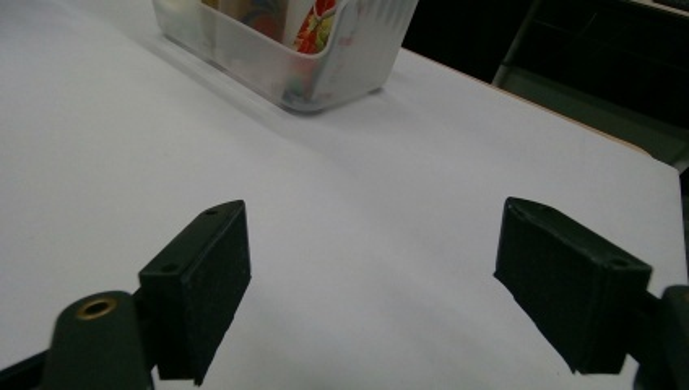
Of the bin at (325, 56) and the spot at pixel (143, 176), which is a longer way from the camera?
Probably the bin at (325, 56).
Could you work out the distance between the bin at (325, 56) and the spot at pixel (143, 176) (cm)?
Somewhere around 14 cm.
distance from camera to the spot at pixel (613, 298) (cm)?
Depth: 7 cm.
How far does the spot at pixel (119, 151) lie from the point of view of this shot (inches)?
Depth: 8 in.
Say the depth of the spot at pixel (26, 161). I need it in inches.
Maybe 8 in.
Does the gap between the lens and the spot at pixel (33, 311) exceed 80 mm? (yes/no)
yes
